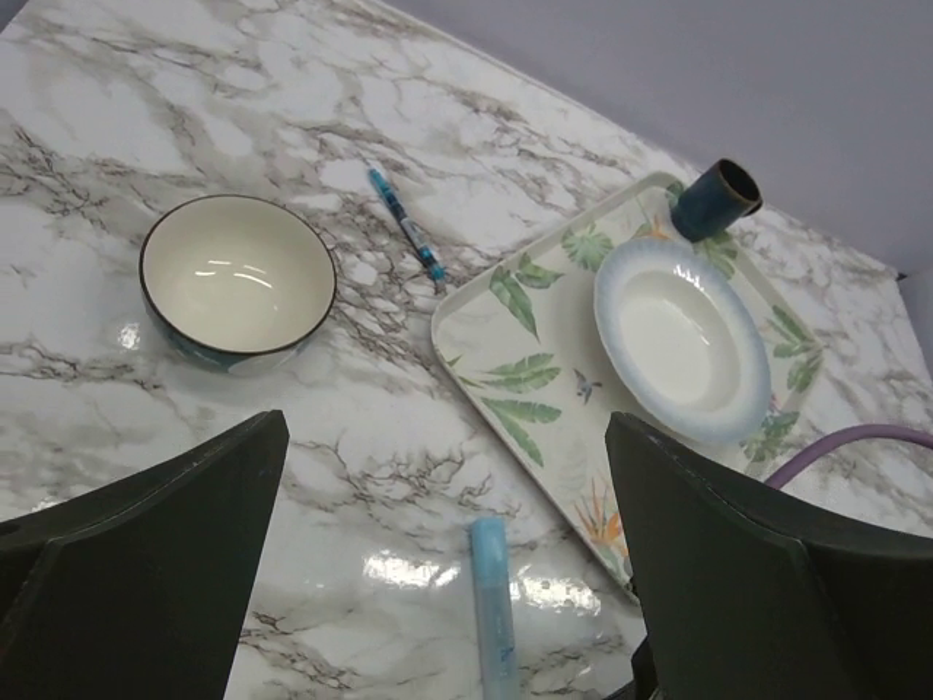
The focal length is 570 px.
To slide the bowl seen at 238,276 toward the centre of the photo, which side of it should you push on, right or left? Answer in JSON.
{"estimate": "left"}

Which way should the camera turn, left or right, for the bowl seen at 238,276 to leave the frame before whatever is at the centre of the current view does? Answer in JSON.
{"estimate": "right"}

